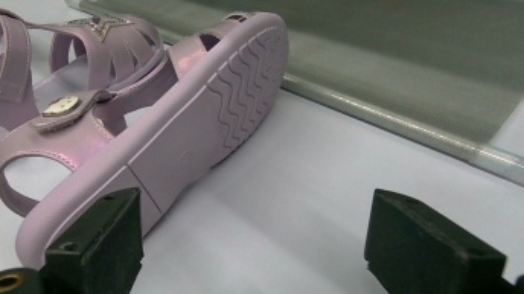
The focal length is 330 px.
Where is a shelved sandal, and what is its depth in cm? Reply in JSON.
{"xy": [209, 89], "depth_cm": 14.7}
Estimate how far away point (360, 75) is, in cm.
22.9
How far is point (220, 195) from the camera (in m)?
0.181
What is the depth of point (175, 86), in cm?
14.3
